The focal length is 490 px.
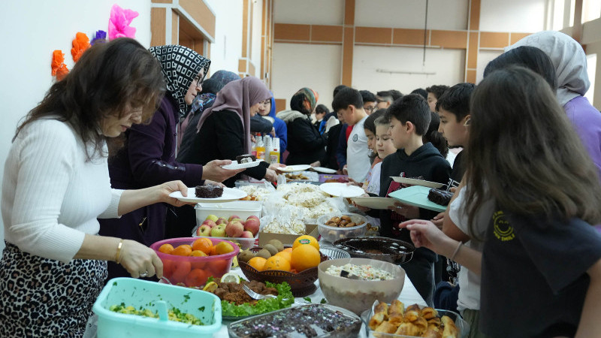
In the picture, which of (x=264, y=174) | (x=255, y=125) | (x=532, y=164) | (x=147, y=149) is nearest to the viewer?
(x=532, y=164)

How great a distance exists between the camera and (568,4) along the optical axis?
1208 centimetres

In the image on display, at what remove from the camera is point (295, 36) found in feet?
46.3

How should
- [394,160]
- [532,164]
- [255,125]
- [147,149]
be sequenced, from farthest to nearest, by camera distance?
1. [255,125]
2. [394,160]
3. [147,149]
4. [532,164]

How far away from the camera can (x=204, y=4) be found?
4.64 meters

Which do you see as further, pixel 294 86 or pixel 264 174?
pixel 294 86

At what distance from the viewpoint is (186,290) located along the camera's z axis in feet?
4.31

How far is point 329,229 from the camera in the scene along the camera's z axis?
229cm

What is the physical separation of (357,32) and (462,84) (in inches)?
489

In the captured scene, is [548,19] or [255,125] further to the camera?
[548,19]

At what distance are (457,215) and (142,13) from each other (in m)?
2.71

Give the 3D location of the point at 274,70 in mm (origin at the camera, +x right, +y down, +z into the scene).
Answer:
(-752, -2844, 14281)

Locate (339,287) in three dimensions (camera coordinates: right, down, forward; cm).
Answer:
(11, 35, 146)

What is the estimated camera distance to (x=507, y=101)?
1.12 m

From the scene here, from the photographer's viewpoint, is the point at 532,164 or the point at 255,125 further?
the point at 255,125

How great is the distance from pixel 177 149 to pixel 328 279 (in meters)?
3.65

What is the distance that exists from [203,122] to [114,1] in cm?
102

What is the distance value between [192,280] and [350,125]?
394 centimetres

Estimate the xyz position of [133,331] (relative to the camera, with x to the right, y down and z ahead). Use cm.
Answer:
(-38, 37, 111)

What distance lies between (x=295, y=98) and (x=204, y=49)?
5.38 ft

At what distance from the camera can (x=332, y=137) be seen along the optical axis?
5.95 meters

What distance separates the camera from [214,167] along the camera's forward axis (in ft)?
8.52

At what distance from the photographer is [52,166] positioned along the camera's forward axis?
51.1 inches
